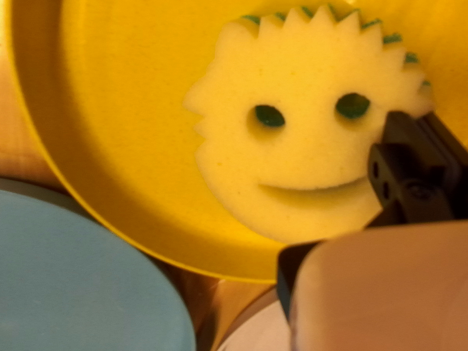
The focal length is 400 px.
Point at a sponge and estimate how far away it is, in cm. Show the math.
Pixel: (298, 142)
Edges: (245, 226), (355, 10)
Apparent size = sqrt((355 - 245)**2 + (226 - 10)**2) = 242 px
Physical size ~ 9.8 cm
Distance = focal length * physical size / apparent size = 400 * 9.8 / 242 = 16.2 cm
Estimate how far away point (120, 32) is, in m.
0.18
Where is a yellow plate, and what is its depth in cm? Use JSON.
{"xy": [119, 82], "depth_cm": 19.3}
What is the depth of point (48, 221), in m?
0.23
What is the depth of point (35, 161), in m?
0.21
